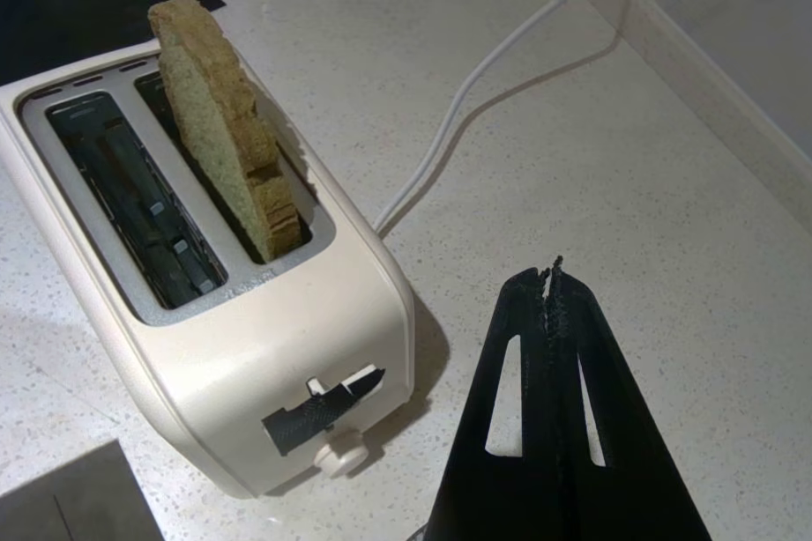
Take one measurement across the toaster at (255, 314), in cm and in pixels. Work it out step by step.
Real size ≈ 25.1 cm
Edge pixels: (112, 53), (342, 473)
Size in pixels = √((342 − 112)² + (473 − 53)²) = 479 px
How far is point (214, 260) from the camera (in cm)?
27.0
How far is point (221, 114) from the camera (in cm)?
22.0
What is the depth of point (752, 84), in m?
0.565
